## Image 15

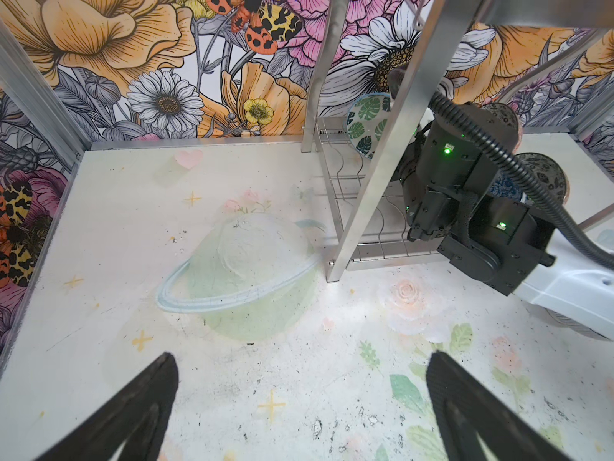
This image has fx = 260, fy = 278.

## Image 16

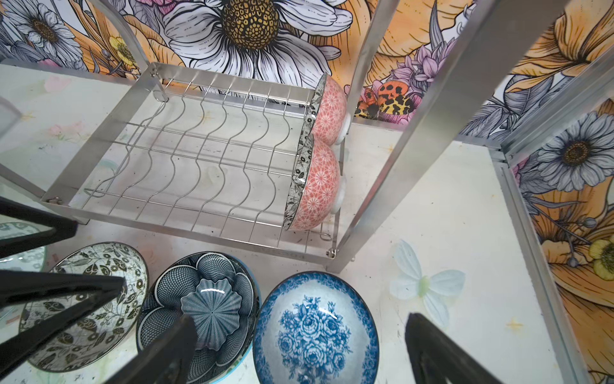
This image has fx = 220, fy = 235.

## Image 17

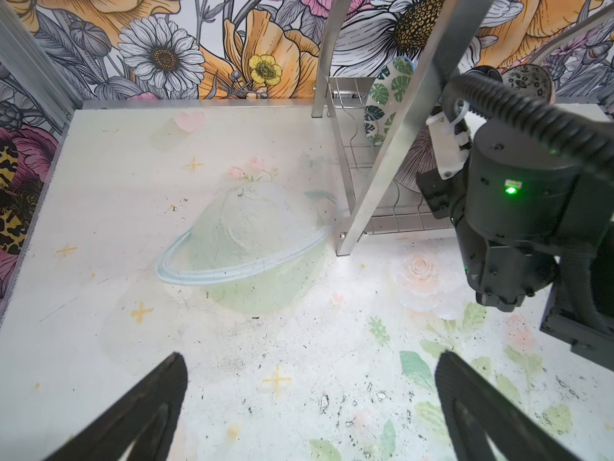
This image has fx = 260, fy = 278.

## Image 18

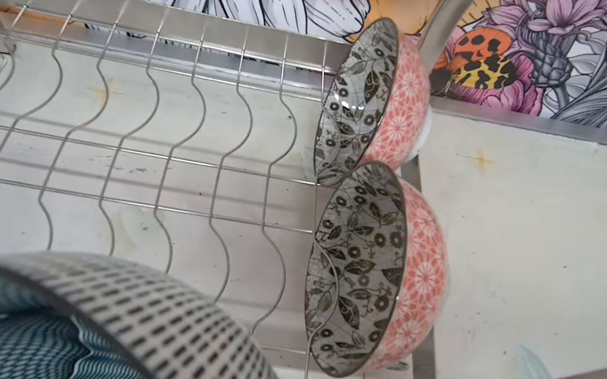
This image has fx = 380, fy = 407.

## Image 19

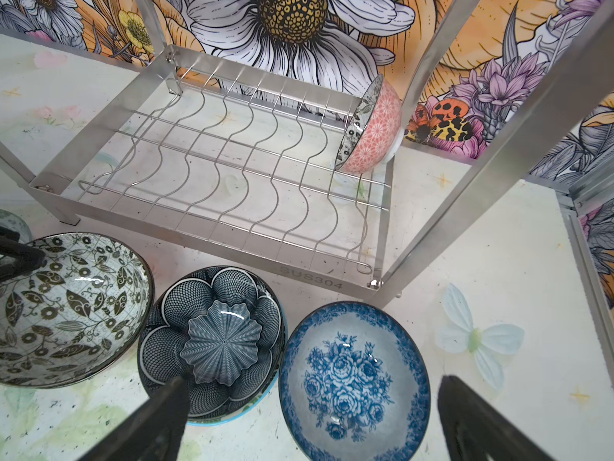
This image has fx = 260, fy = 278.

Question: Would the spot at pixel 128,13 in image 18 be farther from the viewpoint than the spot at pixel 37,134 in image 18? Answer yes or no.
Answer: Yes

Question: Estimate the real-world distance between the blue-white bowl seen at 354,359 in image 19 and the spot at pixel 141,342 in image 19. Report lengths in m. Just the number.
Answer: 0.187

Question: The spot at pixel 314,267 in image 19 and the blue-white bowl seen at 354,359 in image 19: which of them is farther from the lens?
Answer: spot at pixel 314,267 in image 19

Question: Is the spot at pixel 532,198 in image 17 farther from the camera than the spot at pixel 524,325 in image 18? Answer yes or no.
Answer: No

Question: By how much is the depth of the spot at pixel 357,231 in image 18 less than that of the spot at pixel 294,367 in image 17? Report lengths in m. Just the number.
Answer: 0.048

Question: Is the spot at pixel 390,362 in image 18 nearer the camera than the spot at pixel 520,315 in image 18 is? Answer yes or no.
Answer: Yes

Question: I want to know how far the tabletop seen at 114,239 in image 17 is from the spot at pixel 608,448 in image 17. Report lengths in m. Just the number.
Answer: 0.674

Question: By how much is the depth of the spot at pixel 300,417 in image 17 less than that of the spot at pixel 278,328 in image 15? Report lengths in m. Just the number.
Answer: 0.065

